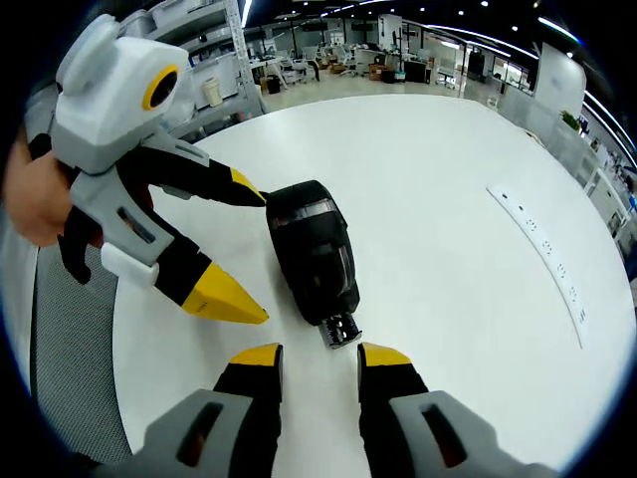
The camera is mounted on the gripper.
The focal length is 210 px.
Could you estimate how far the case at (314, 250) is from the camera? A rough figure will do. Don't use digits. Twelve centimetres
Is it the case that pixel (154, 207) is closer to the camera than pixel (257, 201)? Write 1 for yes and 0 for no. 0
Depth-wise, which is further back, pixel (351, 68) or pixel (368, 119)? Pixel (351, 68)
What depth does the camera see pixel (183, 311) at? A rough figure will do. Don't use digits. Eighteen centimetres
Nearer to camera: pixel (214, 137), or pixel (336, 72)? Pixel (214, 137)
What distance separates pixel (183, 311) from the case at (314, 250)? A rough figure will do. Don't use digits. Seventeen centimetres
